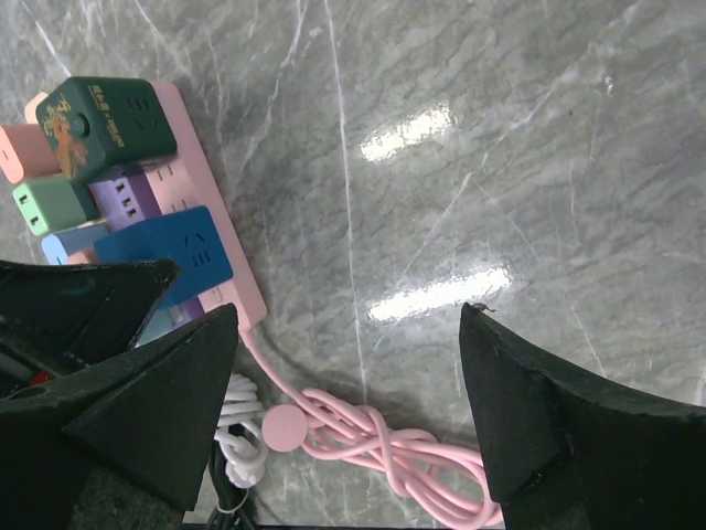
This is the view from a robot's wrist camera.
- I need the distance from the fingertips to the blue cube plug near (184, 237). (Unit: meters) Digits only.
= 0.193
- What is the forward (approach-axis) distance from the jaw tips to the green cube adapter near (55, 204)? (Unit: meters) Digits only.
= 0.172
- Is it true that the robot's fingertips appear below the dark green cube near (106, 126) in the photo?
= Yes.
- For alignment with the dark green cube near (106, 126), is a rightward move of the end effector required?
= No.
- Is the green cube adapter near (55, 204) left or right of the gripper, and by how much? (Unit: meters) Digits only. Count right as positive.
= -0.241
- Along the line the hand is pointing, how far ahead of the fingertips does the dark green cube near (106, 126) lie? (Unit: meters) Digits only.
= 0.154
